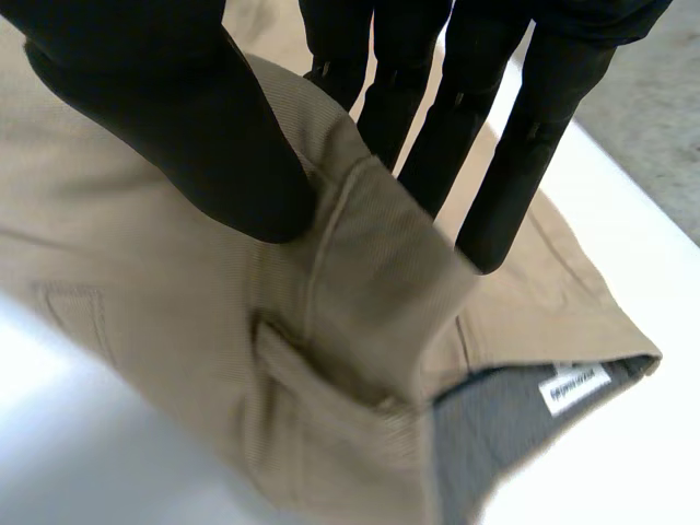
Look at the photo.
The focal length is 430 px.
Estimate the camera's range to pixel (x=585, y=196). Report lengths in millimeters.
Around 475 mm
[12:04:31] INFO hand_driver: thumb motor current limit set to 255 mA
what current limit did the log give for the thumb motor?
255 mA
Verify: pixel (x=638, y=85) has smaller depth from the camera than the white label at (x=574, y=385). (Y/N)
N
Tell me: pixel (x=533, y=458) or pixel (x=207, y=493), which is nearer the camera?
Pixel (x=207, y=493)
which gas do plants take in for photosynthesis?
carbon dioxide
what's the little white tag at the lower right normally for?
showing brand or care info
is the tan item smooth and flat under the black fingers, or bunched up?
It is bunched up into a raised fold.
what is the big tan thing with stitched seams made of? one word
fabric
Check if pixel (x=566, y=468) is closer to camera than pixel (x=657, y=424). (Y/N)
Y
